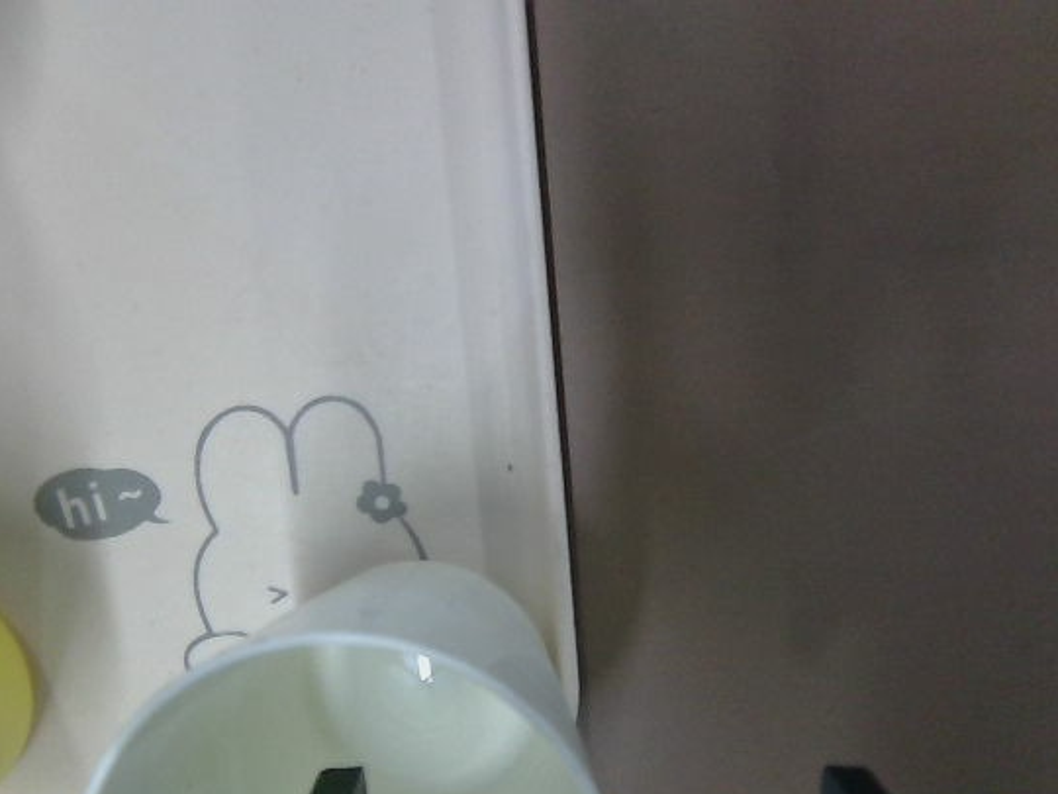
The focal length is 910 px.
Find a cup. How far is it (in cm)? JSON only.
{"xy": [408, 675], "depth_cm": 20.9}
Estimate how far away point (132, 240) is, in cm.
19.4
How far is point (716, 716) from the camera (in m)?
0.212
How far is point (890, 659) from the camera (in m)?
0.208
